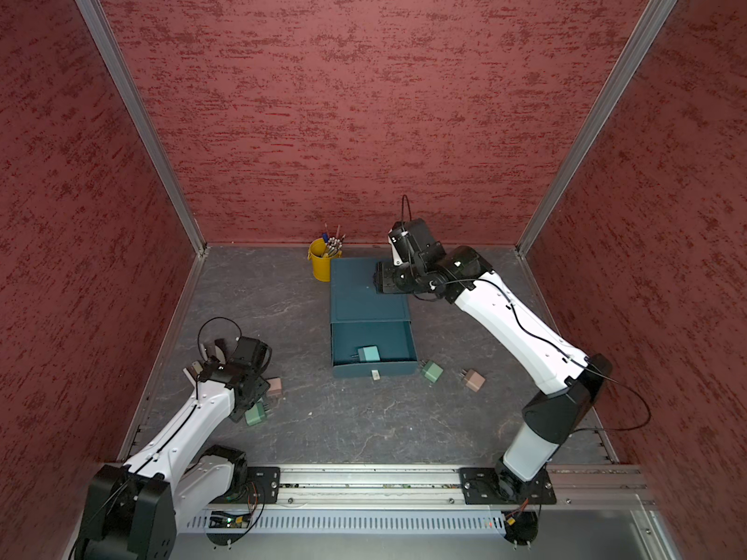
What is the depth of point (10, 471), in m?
0.568
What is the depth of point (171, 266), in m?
1.093
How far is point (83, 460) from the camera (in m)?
0.725
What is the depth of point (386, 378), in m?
0.920
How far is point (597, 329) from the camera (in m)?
0.909
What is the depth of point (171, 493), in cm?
41.8
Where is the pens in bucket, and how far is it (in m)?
(334, 244), 1.004 m
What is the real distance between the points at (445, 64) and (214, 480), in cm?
99.8
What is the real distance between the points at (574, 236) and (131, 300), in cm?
125.6
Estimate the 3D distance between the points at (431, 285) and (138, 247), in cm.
80.3
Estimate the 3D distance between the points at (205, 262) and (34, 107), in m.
0.655
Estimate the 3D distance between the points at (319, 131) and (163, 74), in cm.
39.9
